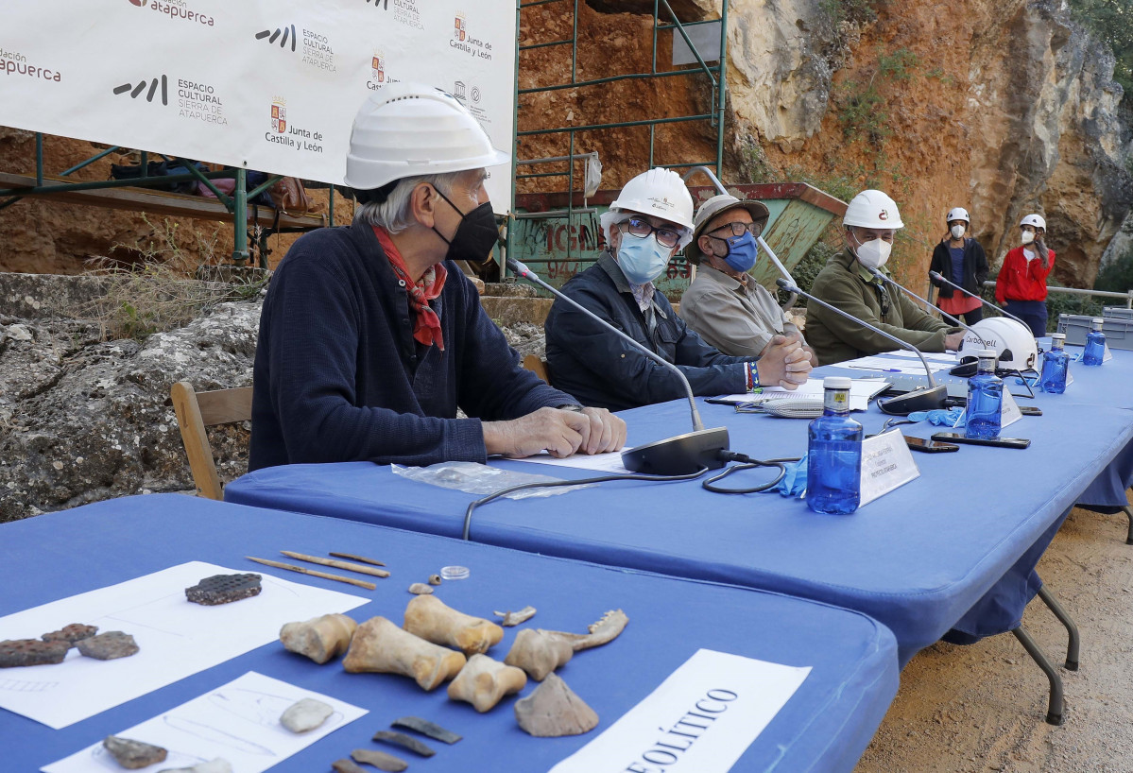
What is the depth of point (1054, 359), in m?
3.285
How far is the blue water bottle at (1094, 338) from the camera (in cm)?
450.8
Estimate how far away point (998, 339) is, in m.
3.768
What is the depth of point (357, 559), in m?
1.129
